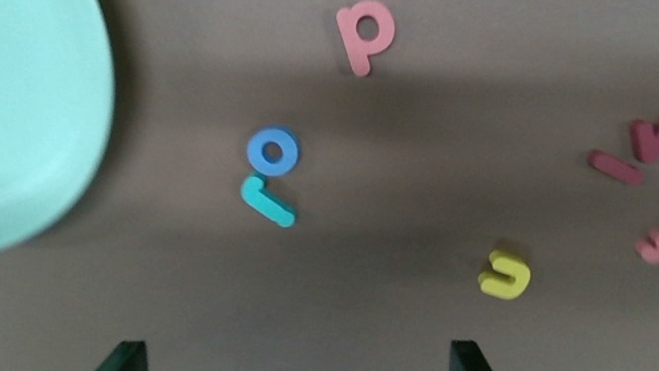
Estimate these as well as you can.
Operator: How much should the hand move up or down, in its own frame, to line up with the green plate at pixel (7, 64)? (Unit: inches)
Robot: up by 3.9 inches
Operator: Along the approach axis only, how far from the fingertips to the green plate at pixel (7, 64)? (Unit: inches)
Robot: 3.4 inches
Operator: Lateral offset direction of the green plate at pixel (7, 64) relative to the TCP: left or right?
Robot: left
